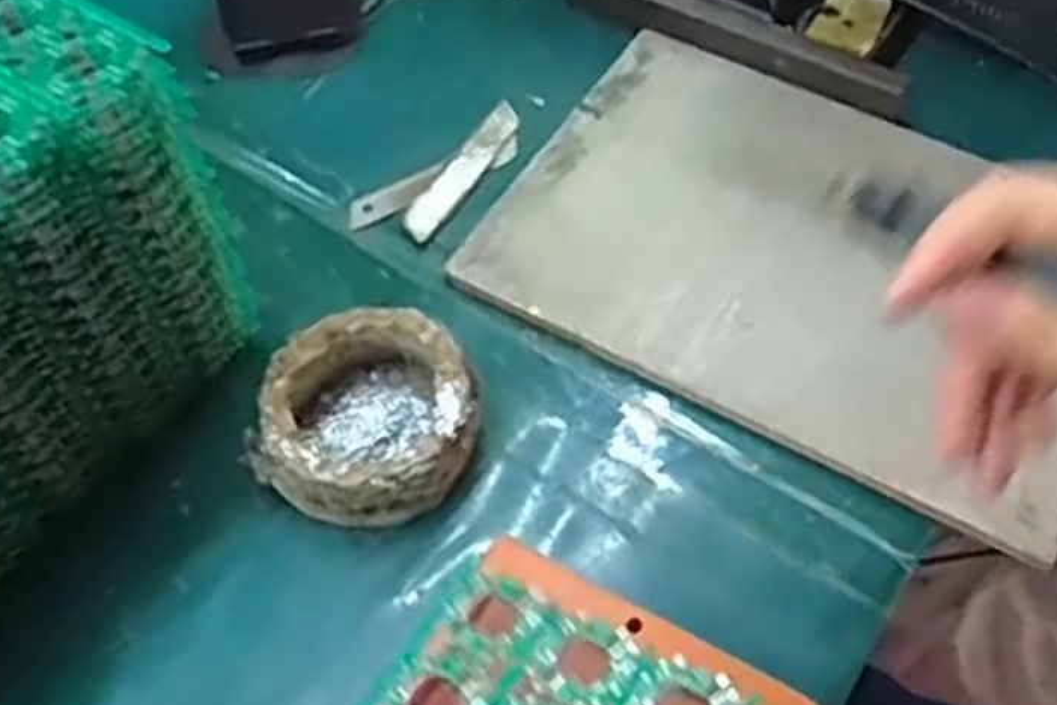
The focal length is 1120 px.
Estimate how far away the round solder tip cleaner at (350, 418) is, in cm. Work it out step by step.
Opposite edges: (250, 434), (481, 434)
Real span ≈ 9.8 cm
Span in the image = 481 - 250 = 231 px
Distance from the camera = focal length * real span / span in the image = 1120 * 9.8 / 231 = 47.5 cm
